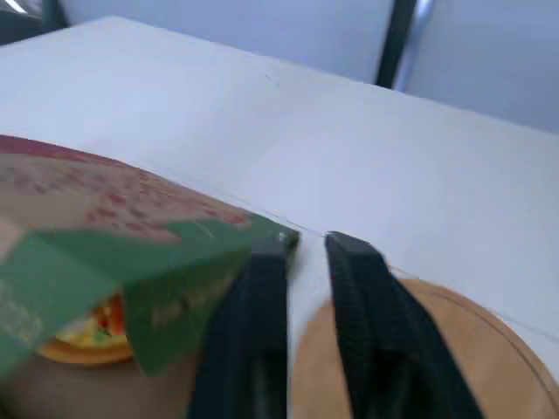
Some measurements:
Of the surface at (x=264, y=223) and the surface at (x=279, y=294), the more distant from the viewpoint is the surface at (x=264, y=223).
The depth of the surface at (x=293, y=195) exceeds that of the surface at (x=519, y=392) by 14.8 centimetres.
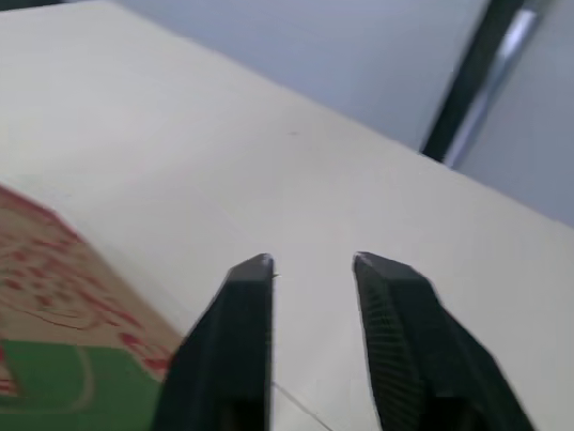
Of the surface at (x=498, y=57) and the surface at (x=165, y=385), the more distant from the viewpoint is the surface at (x=498, y=57).
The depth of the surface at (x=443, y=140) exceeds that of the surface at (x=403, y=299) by 67.7 centimetres.
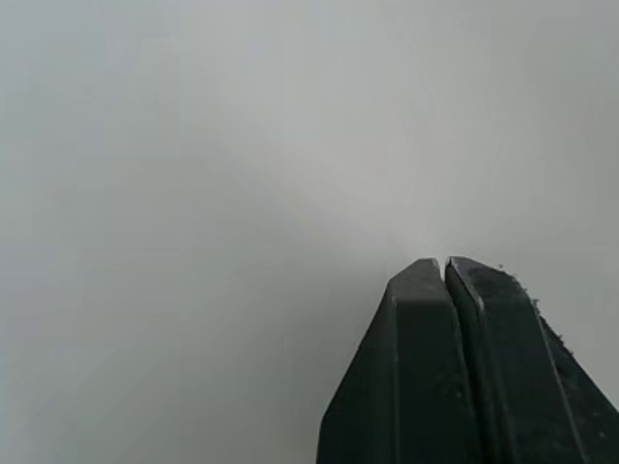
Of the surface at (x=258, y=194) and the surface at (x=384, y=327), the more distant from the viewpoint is the surface at (x=258, y=194).
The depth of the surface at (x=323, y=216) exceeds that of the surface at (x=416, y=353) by 4.7 centimetres.
